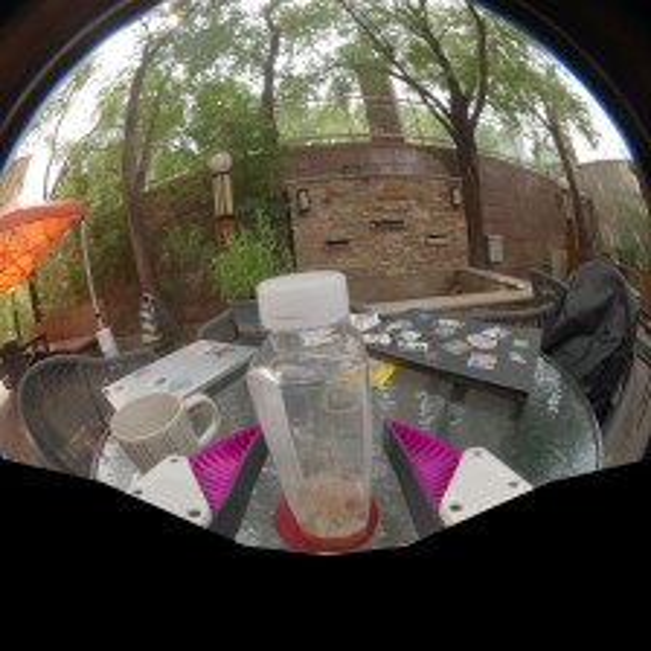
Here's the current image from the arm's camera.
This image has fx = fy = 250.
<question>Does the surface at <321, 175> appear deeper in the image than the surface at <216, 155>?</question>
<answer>Yes.</answer>
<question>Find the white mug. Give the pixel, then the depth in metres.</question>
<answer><152, 425>, 0.22 metres</answer>
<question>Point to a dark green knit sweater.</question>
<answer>The camera can't see the dark green knit sweater from here.</answer>
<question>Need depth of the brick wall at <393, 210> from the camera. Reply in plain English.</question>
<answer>Somewhere near 3.10 metres.</answer>
